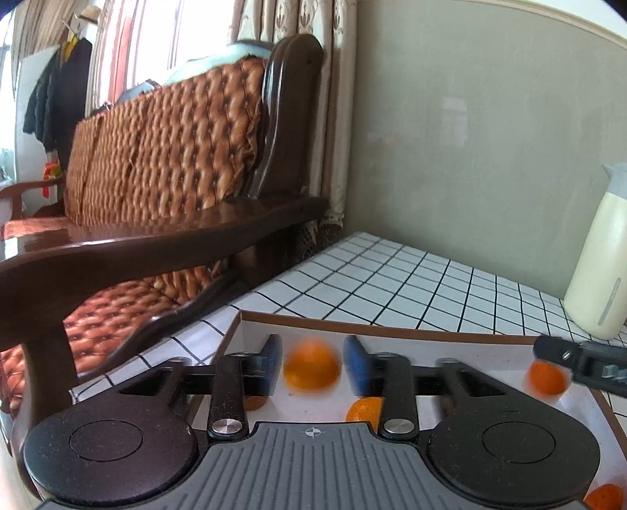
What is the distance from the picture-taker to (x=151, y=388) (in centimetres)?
7.7

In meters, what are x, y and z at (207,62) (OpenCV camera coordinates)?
(-0.261, -0.511, 0.550)

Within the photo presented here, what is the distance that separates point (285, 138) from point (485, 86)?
1.267ft

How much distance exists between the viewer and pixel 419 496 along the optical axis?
0.128 ft

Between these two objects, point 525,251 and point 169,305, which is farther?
point 169,305

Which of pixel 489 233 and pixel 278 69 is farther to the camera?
pixel 489 233

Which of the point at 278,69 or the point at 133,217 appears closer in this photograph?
the point at 278,69

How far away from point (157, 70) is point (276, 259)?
1.244 m

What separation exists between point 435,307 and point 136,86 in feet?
3.819

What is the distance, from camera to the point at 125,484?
0.117 ft

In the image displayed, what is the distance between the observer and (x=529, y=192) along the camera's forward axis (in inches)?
16.02

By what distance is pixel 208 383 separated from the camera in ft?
0.291

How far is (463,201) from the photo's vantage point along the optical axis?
1.598ft

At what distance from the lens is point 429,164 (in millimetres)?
500

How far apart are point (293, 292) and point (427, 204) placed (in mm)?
337

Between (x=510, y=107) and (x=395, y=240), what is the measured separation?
36.3 cm

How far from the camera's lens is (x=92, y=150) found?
915mm

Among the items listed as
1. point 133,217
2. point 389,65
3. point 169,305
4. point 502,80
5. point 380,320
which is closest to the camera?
point 380,320

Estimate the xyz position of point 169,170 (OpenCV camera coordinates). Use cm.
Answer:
(-32.2, -22.5, 57.0)

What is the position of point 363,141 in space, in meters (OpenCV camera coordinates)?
(0.101, -0.268, 0.555)

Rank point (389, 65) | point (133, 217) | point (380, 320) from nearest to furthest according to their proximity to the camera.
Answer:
1. point (380, 320)
2. point (389, 65)
3. point (133, 217)

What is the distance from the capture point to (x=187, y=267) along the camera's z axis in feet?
1.059

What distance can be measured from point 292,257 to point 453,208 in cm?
32.7
